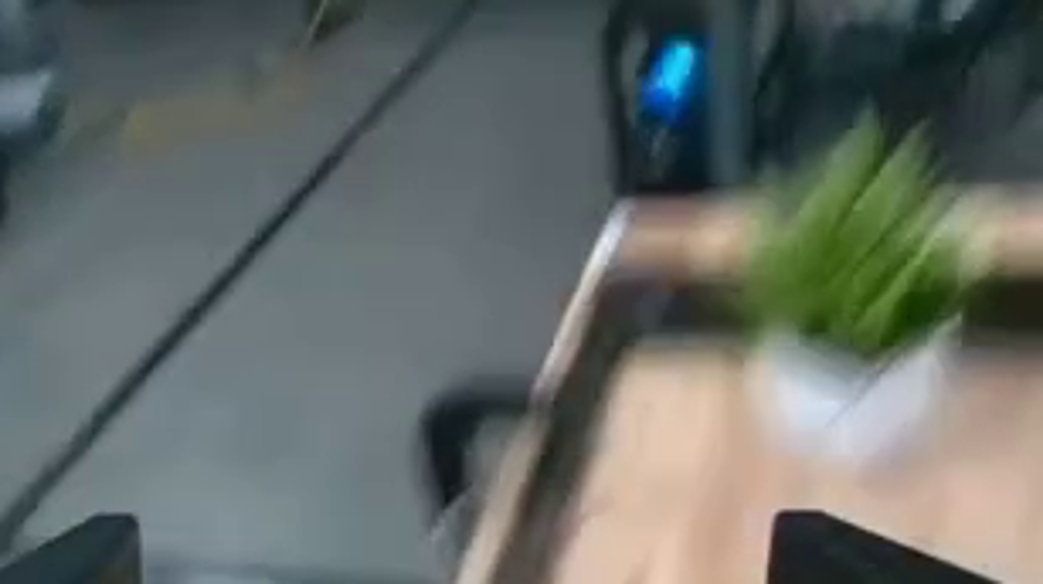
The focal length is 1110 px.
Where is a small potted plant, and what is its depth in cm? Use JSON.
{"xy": [857, 280], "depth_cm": 50.8}
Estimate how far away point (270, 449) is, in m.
2.200
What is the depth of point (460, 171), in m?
3.144
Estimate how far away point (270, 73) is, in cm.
435.8
